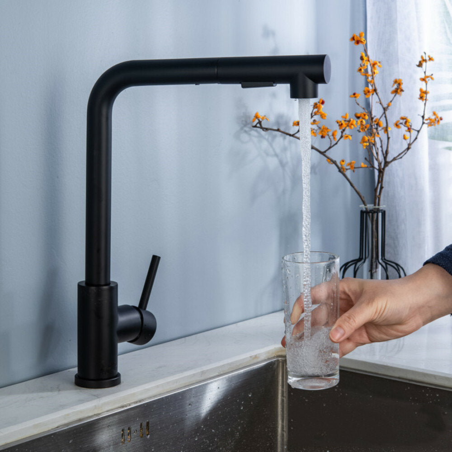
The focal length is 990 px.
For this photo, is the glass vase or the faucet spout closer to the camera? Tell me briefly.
The faucet spout, by the look of it.

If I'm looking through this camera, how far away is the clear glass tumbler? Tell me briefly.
Approximately 104.3 cm.

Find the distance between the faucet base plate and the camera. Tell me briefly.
Looks like 114.1 cm.

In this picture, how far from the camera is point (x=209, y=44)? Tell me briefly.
Approximately 138.4 cm.

